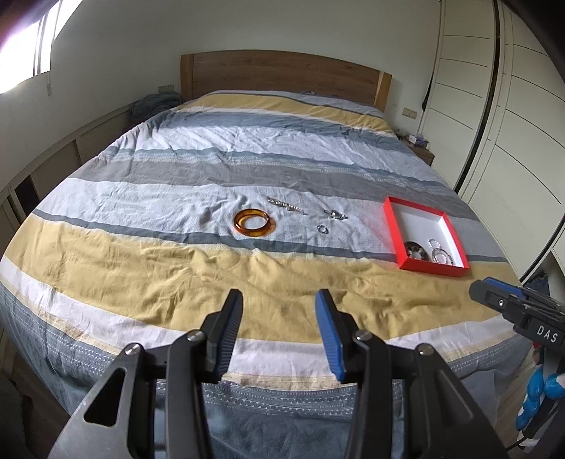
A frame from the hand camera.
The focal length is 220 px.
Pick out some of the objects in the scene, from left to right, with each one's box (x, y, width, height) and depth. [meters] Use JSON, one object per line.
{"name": "wooden headboard", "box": [180, 50, 212, 61], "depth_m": 1.404}
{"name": "amber bangle", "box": [234, 208, 39, 29], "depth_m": 0.443}
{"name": "red box", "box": [384, 196, 86, 81], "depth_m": 0.503}
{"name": "wooden nightstand", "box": [400, 139, 35, 27], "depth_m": 1.556}
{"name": "silver ring", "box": [432, 248, 22, 18], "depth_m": 0.432}

